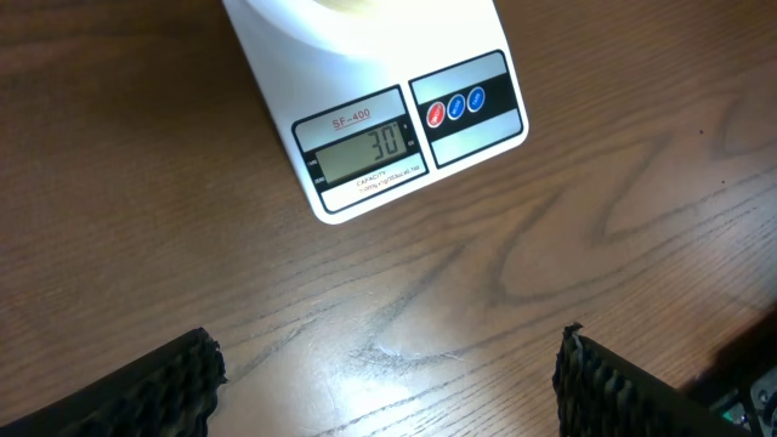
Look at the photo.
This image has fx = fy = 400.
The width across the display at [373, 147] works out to 0.019 m.
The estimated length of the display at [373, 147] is 0.051 m.
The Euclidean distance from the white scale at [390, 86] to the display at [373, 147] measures 0.036 m.
